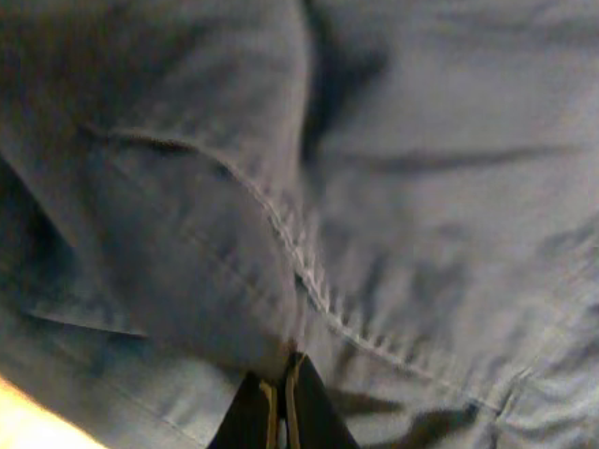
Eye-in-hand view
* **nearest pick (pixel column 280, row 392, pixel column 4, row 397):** Pixel column 280, row 392.
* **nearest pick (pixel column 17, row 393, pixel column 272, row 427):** Pixel column 272, row 427.
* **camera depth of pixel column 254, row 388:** 7.6 cm.
